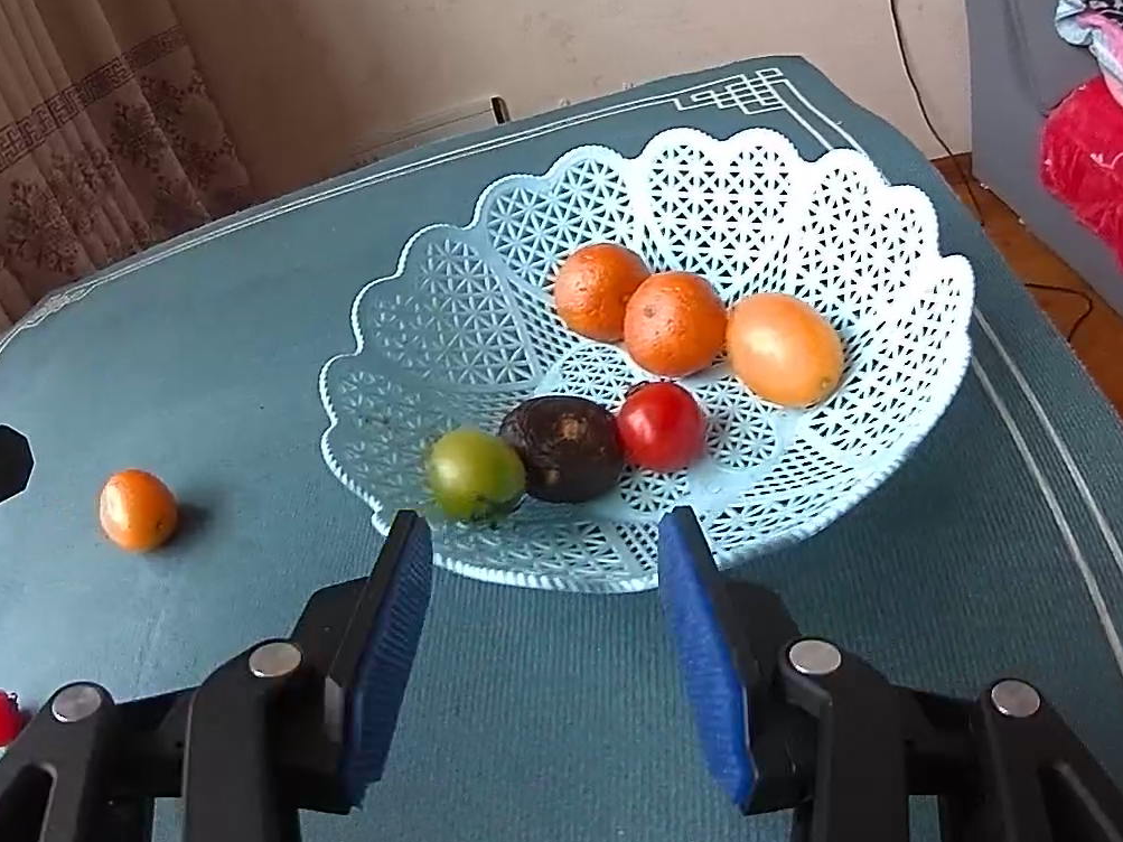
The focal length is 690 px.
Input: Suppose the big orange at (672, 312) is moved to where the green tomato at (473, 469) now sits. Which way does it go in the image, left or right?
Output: left
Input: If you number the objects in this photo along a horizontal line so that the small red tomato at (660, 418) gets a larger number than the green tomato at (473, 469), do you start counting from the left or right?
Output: left
